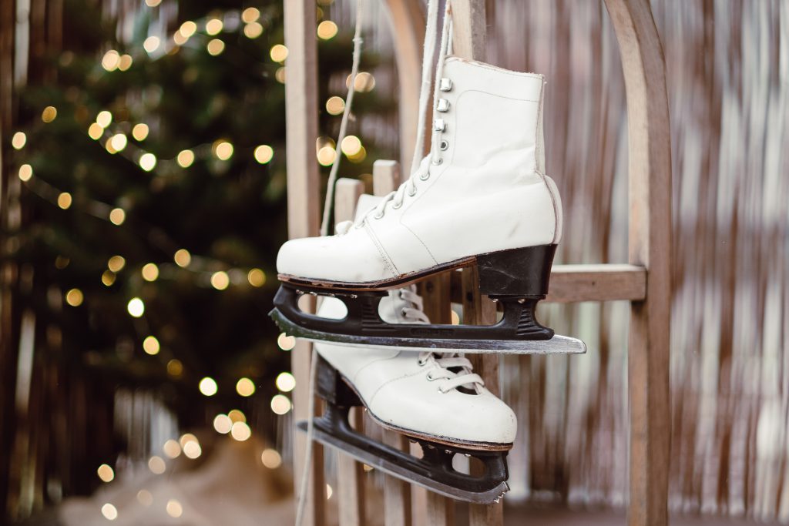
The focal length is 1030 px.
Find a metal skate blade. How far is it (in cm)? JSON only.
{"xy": [435, 343], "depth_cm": 93.5}
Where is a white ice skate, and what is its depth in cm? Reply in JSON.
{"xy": [415, 407], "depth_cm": 94.2}
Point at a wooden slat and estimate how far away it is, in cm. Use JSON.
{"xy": [596, 283], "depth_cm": 111.5}
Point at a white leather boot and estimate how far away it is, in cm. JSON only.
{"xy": [450, 192], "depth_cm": 93.2}
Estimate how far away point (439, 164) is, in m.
0.939
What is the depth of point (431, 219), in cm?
92.7
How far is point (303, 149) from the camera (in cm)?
120.6
